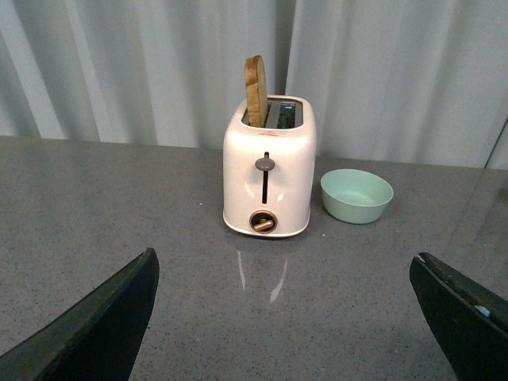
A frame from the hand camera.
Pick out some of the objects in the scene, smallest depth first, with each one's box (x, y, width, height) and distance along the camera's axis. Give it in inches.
- white toaster: [223, 96, 94, 141], 14.7 in
- bread slice: [244, 55, 23, 72], 16.8 in
- mint green bowl: [321, 169, 73, 55], 23.0 in
- white curtain: [0, 0, 508, 169], 24.9 in

